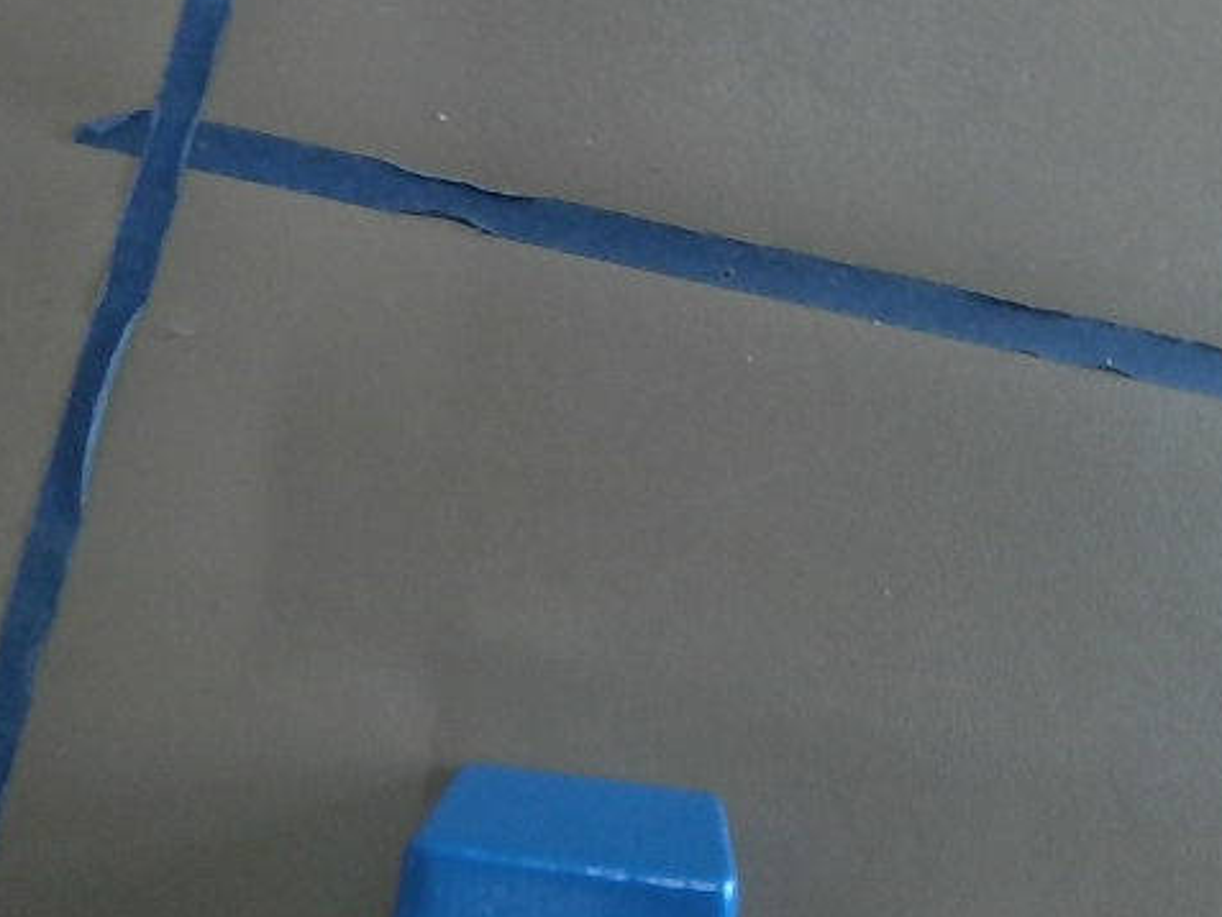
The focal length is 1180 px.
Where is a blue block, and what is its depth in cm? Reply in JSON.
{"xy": [539, 879], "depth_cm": 16.9}
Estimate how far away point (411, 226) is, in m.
0.232
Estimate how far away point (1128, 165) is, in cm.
23.3
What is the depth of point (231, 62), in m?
0.234
